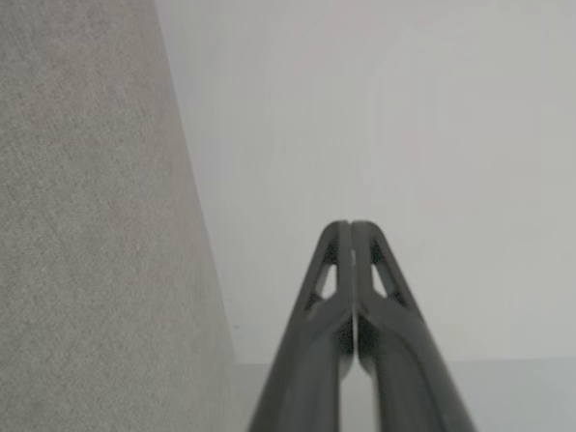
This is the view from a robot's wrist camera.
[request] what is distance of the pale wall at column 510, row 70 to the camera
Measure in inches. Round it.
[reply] 20 in.
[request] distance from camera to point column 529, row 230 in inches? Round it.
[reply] 25 in.
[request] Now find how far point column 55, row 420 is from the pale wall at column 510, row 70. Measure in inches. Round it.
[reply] 21 in.
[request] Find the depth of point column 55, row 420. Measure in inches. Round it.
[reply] 10 in.
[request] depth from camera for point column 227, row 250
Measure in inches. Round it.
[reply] 30 in.
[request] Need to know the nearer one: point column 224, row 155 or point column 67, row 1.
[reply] Point column 67, row 1.
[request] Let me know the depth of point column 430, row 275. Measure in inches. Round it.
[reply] 28 in.
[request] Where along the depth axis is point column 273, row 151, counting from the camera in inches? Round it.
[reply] 25 in.
